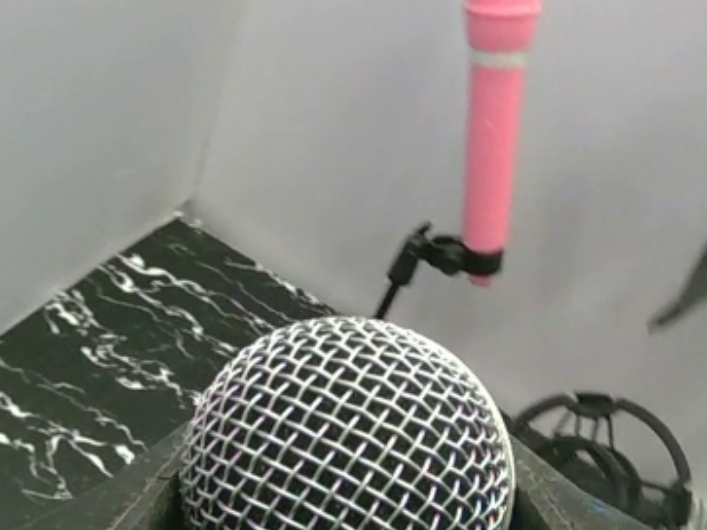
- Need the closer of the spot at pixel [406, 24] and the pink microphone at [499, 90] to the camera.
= pink microphone at [499, 90]
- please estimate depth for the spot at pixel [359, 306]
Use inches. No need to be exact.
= 40
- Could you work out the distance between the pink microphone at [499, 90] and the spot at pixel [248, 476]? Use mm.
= 443
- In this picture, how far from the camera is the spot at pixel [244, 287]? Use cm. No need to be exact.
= 97
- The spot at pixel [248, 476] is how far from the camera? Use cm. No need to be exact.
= 10
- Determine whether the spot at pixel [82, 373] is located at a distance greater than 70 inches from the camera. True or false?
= false
